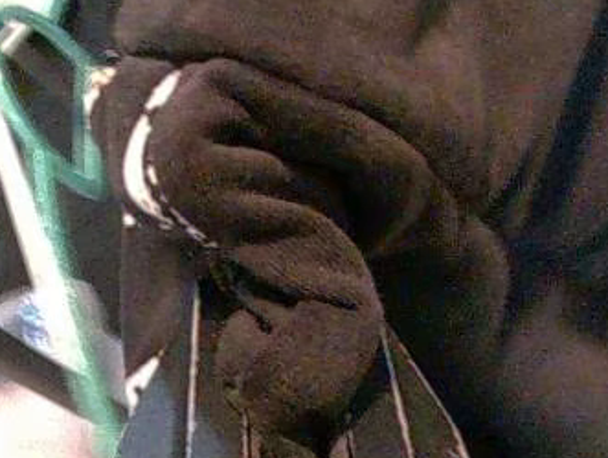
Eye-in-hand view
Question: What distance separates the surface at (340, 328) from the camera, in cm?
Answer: 7.1 centimeters

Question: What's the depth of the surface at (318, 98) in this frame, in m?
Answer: 0.077 meters

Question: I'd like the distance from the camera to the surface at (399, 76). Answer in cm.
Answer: 8.5 centimeters

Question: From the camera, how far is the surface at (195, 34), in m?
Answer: 0.075 meters

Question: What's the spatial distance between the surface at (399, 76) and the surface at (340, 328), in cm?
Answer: 3.1 centimeters

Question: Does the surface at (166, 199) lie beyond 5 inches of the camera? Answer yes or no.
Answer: no

